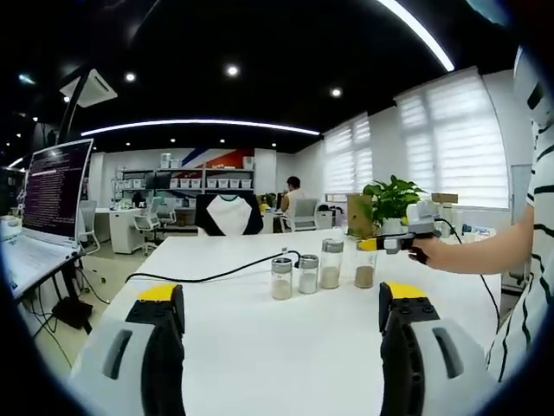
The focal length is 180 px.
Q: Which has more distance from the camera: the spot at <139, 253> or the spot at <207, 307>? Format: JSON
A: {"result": "spot at <139, 253>"}
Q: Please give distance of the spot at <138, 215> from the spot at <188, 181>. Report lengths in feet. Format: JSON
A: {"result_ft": 7.1}
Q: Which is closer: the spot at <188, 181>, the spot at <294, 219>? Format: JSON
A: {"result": "spot at <294, 219>"}
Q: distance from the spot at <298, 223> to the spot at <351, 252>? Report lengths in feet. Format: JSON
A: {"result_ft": 6.9}
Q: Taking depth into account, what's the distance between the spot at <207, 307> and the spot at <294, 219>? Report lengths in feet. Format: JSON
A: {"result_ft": 8.2}
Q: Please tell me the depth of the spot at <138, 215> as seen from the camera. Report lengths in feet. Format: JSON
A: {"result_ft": 8.4}
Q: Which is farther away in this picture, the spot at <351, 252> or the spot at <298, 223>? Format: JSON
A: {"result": "spot at <298, 223>"}
